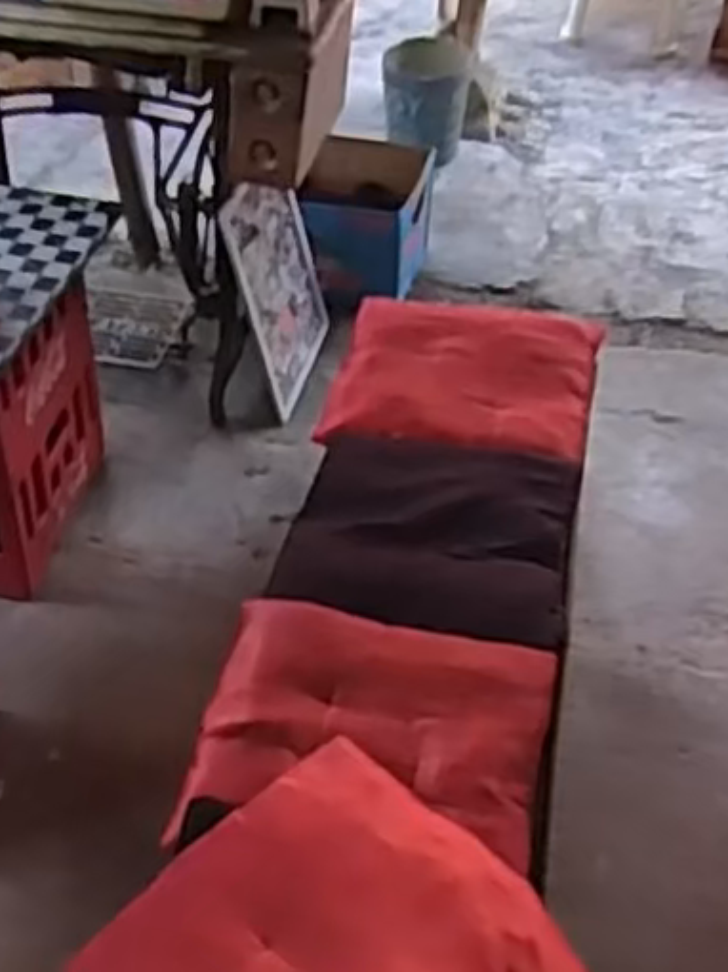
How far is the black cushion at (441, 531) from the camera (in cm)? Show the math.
Edges: (292, 523), (568, 567)
Actual span ≈ 33.4 cm
Apparent span = √((568 - 292)² + (567 - 523)²) = 279 px
Focal length ≈ 1220 px
Depth = focal length · actual span / apparent span = 1220 · 33.4 / 279 = 146.1 cm
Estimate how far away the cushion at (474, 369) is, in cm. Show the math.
Edges: (336, 373), (594, 392)
Actual span ≈ 34.4 cm
Apparent span = √((594 - 336)² + (392 - 373)²) = 259 px
Depth = focal length · actual span / apparent span = 1220 · 34.4 / 259 = 162.0 cm
